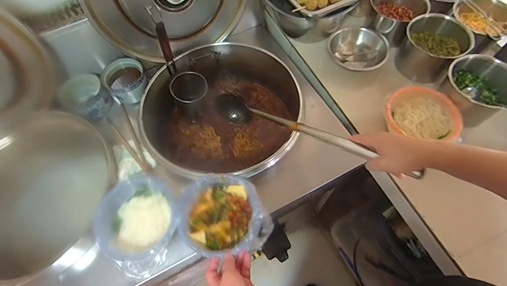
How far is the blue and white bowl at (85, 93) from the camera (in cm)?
78.7
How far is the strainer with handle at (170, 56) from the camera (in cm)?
79.2
